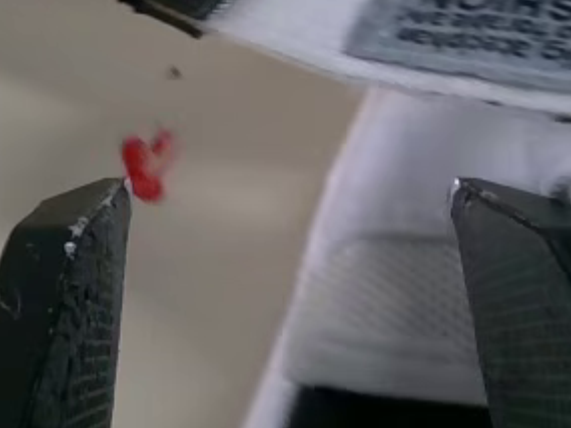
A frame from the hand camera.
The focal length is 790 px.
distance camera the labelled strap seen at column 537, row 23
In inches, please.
roughly 3.4 in
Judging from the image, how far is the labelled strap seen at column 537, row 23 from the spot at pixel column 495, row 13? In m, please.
roughly 0.005 m
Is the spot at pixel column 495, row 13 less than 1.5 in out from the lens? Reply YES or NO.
NO
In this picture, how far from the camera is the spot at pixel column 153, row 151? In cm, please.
roughly 13.7 cm
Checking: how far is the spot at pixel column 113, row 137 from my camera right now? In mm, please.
roughly 138 mm
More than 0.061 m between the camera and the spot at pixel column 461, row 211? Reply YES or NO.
YES
